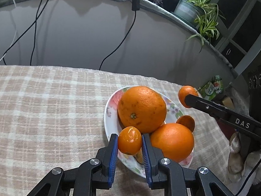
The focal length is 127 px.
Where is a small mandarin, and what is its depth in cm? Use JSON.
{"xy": [129, 141], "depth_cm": 11.5}
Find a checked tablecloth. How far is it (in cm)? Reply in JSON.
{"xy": [29, 112], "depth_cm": 15.0}
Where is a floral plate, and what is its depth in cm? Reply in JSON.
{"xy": [109, 120], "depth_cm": 17.5}
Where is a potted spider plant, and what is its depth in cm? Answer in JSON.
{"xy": [199, 11], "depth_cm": 35.7}
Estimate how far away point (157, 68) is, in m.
0.540
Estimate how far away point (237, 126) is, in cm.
10.9
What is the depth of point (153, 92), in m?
0.170
